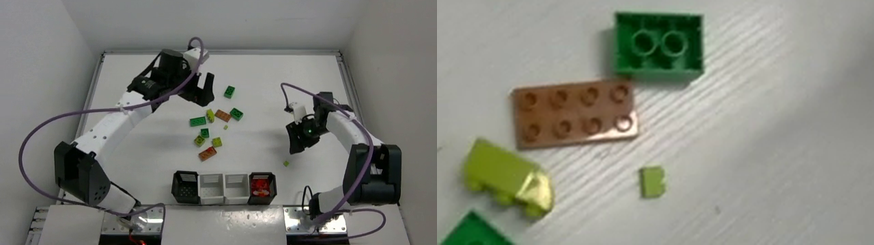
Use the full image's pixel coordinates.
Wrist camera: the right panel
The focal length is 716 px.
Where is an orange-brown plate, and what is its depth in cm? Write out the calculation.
Location: (576, 117)
Edge pixels: (515, 120), (634, 108)
Apparent size = √((634 - 515)² + (120 - 108)²) = 120 px
Actual size ≈ 6.3 cm
Depth = focal length × actual size / apparent size = 716 × 6.3 / 120 = 37.6 cm
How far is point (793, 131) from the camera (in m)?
0.400
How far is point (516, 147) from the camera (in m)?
0.374
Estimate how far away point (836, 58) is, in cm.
40.6
